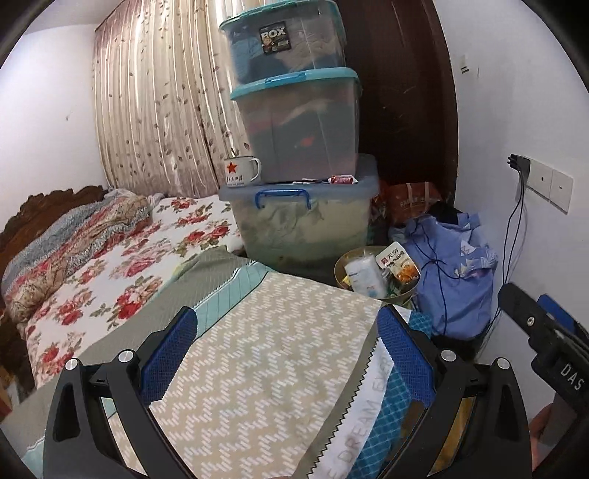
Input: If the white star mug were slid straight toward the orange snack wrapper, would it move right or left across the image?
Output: right
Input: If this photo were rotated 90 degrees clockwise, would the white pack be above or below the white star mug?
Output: below
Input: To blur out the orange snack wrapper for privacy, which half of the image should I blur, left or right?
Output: right
